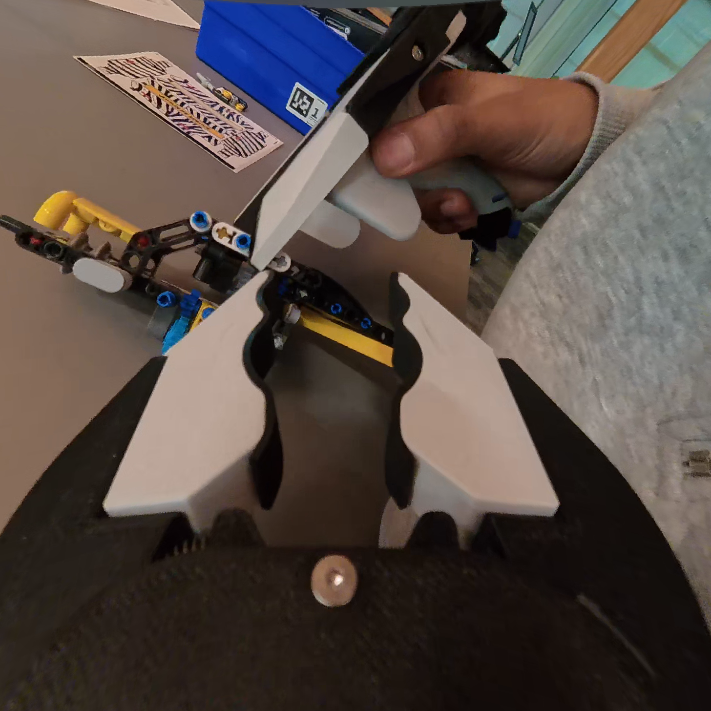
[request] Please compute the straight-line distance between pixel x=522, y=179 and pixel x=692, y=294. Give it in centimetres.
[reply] Approximately 9.8 centimetres.
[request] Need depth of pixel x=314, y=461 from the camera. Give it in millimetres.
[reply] It's about 192 millimetres away.
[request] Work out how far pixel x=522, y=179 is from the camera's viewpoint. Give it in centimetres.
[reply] Close to 20.2 centimetres.
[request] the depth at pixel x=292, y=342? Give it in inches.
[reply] Looks like 9.0 inches.
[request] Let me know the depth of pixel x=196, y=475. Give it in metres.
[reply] That's 0.068 metres.
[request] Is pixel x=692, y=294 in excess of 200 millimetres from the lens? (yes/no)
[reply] No.
